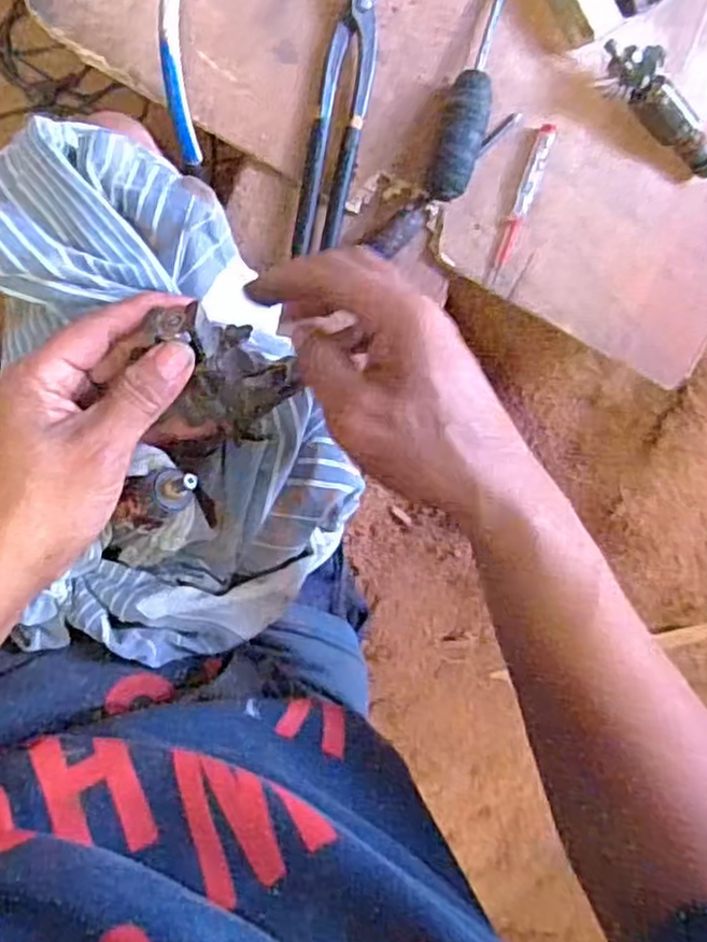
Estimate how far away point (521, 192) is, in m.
0.616
